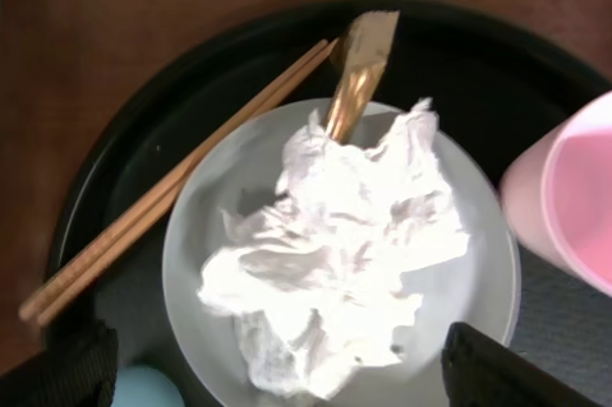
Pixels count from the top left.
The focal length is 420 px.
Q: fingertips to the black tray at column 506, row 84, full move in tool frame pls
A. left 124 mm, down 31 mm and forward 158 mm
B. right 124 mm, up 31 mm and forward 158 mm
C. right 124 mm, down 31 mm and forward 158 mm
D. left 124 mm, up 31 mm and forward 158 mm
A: B.
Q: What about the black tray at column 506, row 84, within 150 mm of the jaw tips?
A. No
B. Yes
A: A.
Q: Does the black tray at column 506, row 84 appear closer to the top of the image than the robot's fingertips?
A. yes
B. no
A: A.
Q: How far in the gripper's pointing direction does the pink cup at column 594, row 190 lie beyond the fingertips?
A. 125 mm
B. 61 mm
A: A.
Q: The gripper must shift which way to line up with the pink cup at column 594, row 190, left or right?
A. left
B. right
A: B.
